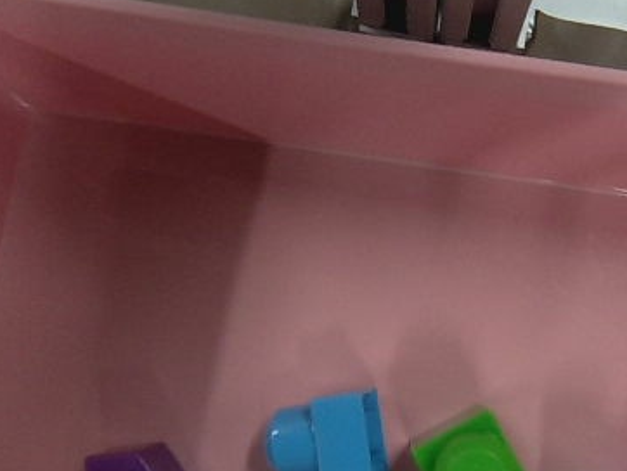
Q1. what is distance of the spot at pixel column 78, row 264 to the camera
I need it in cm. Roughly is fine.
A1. 33cm.

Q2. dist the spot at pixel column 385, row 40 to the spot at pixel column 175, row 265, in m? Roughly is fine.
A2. Just about 0.14m.

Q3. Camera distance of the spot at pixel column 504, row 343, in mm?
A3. Looks like 302mm.

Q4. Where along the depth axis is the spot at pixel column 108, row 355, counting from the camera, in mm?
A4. It's about 319mm away.

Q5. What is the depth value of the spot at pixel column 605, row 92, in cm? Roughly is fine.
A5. Roughly 22cm from the viewpoint.

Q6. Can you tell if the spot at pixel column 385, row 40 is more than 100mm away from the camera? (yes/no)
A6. Yes.

